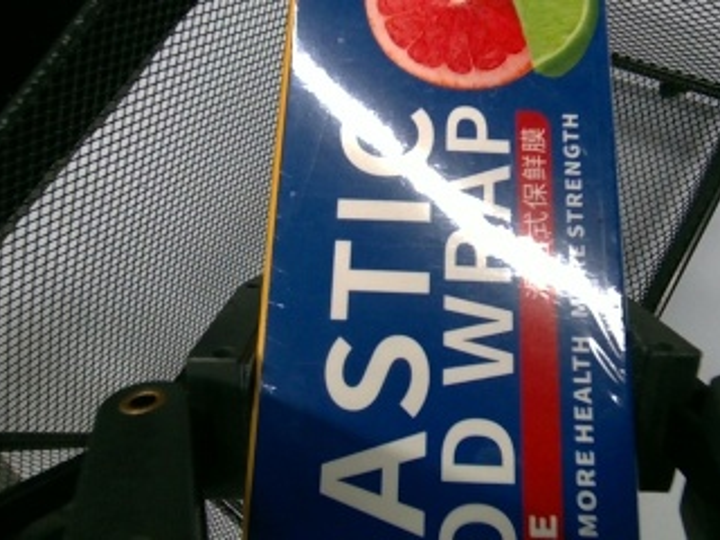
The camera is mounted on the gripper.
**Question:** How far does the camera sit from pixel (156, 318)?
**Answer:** About 11.4 inches

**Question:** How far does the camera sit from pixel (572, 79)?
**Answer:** About 3.0 inches

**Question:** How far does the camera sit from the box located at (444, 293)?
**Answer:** About 2.7 inches

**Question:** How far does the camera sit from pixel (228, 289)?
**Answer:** About 11.2 inches

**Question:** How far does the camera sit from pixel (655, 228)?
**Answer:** About 8.8 inches

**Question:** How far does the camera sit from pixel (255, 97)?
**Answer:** About 12.7 inches

